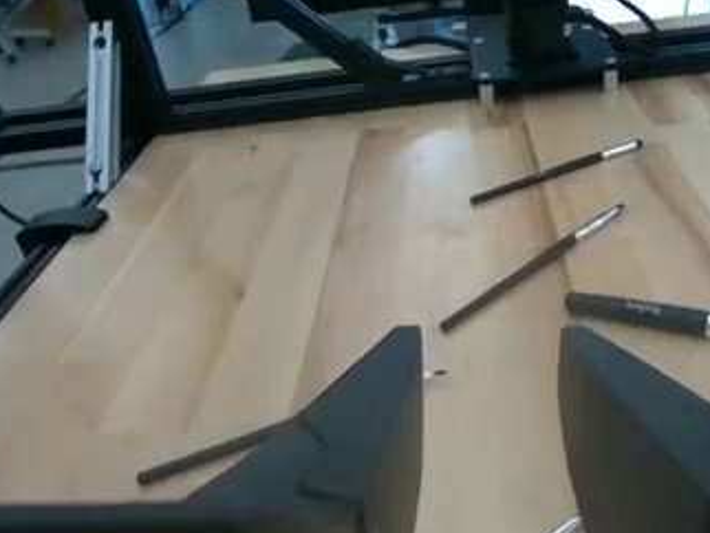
Is the fingertip distance to the dark handle seen at (682, 320) shorter than 0.17 m?
No.
